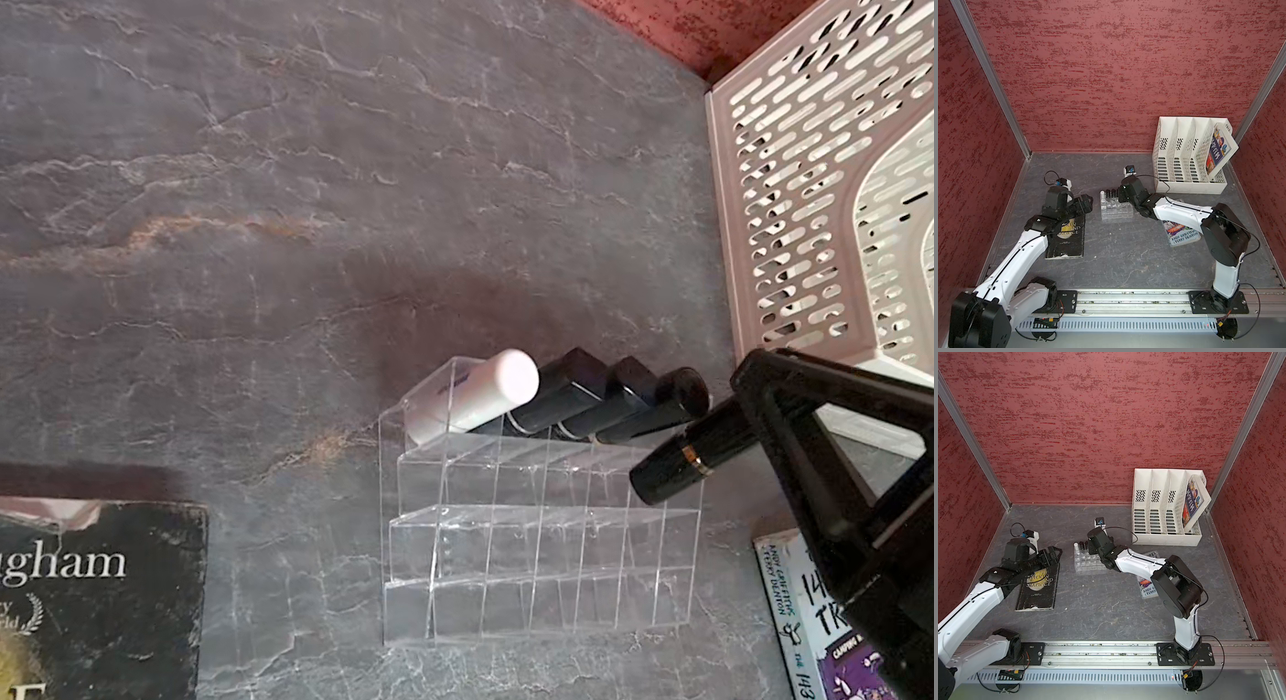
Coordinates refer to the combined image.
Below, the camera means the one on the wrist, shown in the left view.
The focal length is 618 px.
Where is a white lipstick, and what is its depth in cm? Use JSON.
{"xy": [486, 394], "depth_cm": 21.0}
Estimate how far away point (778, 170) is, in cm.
43.8
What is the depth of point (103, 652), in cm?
19.4
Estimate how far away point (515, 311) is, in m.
0.35
